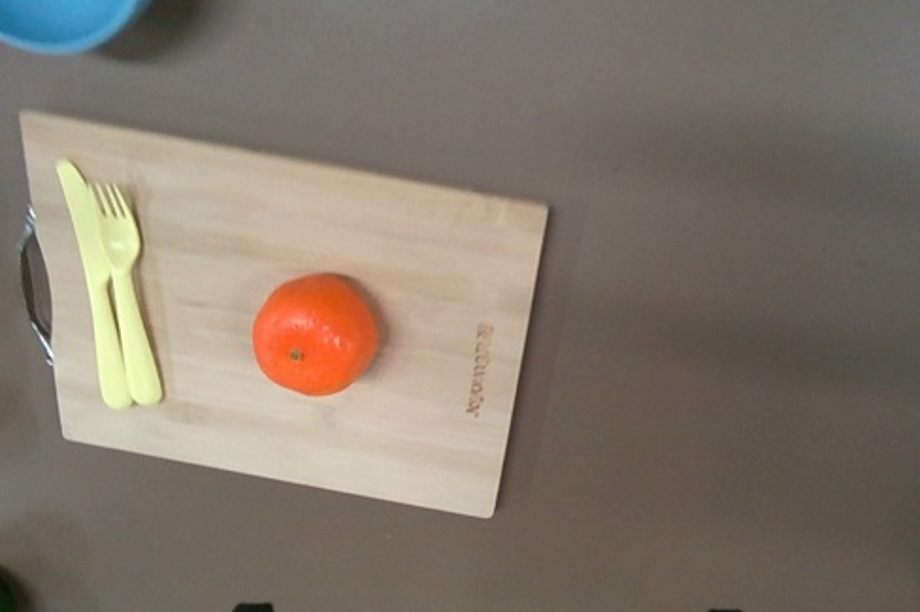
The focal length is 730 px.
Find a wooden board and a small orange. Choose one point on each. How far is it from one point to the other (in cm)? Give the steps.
Wooden board: at (236, 223), depth ~ 46.6 cm
Small orange: at (315, 336), depth ~ 43.6 cm
Difference in the image plane ~ 9.5 cm
Depth difference = 46.6 - 43.6 = 3.0 cm
Distance = sqrt(difference in the image plane**2 + depth difference**2) = sqrt(9.5**2 + 3.0**2) = 10.0 cm
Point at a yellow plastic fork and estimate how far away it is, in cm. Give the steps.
Pixel: (119, 228)
Edge pixels: (111, 186), (151, 404)
Apparent span = sqrt((151 - 111)**2 + (404 - 186)**2) = 222 px
Actual span ~ 15.3 cm
Depth = focal length * actual span / apparent span = 730 * 15.3 / 222 = 50.3 cm
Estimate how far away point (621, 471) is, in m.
0.542
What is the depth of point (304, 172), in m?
0.450
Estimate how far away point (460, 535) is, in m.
0.576
